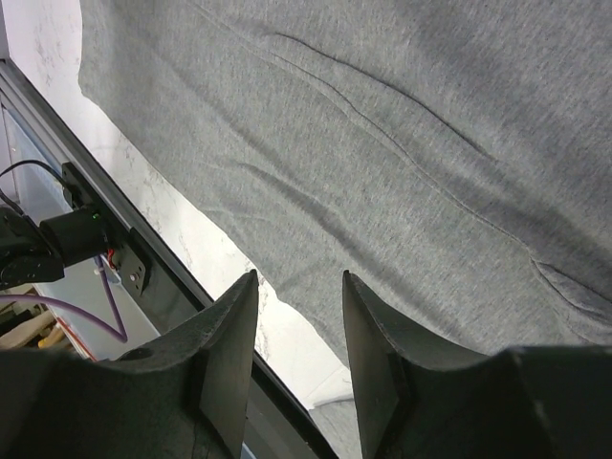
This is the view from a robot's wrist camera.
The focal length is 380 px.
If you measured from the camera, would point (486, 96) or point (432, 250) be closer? point (486, 96)
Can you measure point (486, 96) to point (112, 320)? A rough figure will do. 617 millimetres
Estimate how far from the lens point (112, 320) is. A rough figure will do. 596 millimetres
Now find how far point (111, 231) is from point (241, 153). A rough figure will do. 277 millimetres
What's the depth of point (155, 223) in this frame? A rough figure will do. 409 millimetres
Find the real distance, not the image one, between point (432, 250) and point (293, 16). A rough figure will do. 154 millimetres
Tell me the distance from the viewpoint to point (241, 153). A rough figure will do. 278 millimetres
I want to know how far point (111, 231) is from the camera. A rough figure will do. 466 millimetres
